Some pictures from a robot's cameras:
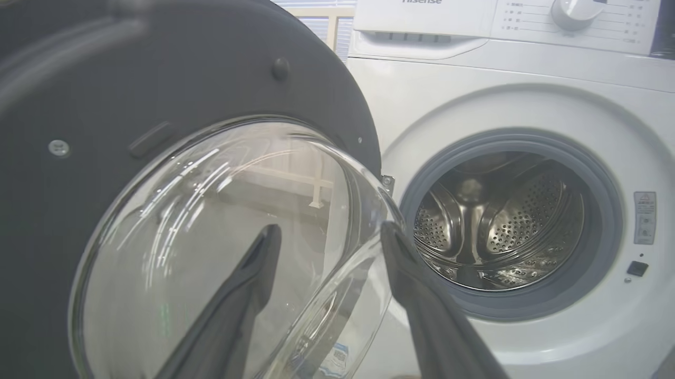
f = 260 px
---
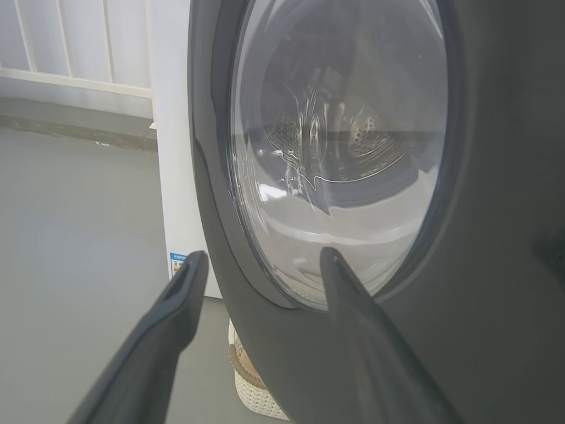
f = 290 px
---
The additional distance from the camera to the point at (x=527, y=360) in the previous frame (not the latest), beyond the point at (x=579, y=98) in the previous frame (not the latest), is 108mm.
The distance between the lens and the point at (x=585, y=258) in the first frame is 369mm.
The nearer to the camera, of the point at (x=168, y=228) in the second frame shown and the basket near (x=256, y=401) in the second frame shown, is the basket near (x=256, y=401) in the second frame shown.
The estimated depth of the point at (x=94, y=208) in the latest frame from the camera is 855mm.
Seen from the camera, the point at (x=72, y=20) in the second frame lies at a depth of 959mm.
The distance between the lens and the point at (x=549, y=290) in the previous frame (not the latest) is 403mm.
